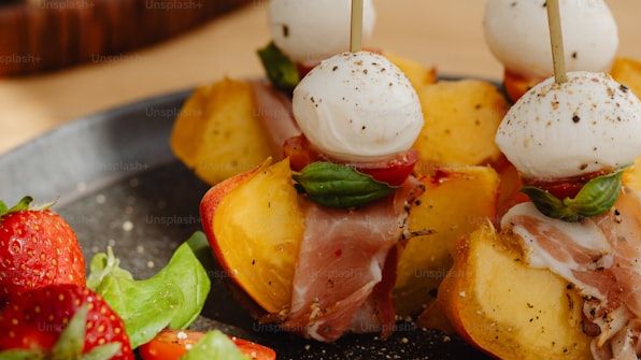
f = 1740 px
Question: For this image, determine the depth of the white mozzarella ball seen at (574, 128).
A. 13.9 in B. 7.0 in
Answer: A

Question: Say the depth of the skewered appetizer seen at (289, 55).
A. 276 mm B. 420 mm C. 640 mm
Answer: B

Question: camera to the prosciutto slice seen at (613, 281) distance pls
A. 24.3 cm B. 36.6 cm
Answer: B

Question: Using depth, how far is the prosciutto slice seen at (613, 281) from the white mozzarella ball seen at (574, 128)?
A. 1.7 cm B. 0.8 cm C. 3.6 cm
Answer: C

